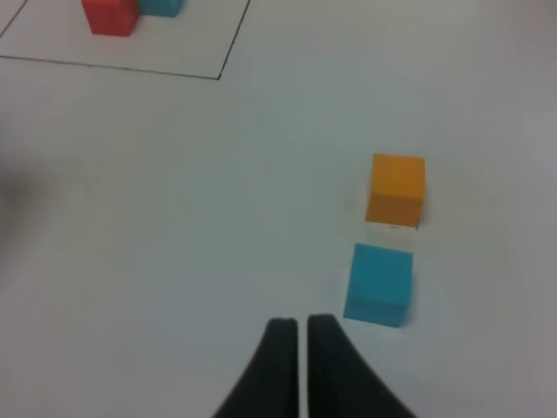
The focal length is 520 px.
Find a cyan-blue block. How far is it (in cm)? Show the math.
Location: (379, 287)
Opposite edges: (374, 322), (387, 249)
Apparent span = sqrt((387 - 374)**2 + (322 - 249)**2) = 74 px
Actual span ~ 5.2 cm
Depth = focal length * actual span / apparent span = 520 * 5.2 / 74 = 36.5 cm
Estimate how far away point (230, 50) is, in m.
0.546
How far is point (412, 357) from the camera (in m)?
0.359
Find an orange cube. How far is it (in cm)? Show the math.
Location: (397, 196)
Opposite edges: (393, 224), (401, 156)
Apparent span = sqrt((401 - 393)**2 + (224 - 156)**2) = 68 px
Actual span ~ 5.4 cm
Depth = focal length * actual span / apparent span = 520 * 5.4 / 68 = 41.3 cm
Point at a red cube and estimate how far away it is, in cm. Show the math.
Location: (113, 17)
Opposite edges: (87, 18), (137, 18)
Apparent span = 137 - 87 = 50 px
Actual span ~ 5.0 cm
Depth = focal length * actual span / apparent span = 520 * 5.0 / 50 = 52.0 cm
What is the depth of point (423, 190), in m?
0.394
